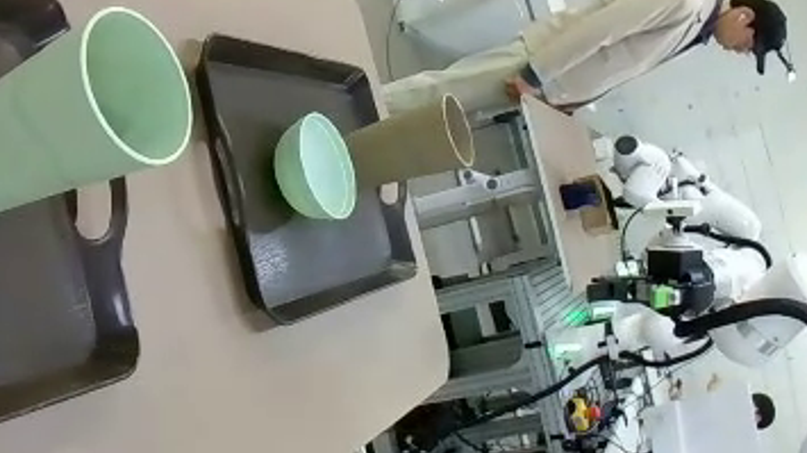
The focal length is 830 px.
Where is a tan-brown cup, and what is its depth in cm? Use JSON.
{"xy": [426, 139], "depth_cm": 89.4}
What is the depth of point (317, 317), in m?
0.872
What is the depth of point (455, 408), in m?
2.688
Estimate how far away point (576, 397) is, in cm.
242.1
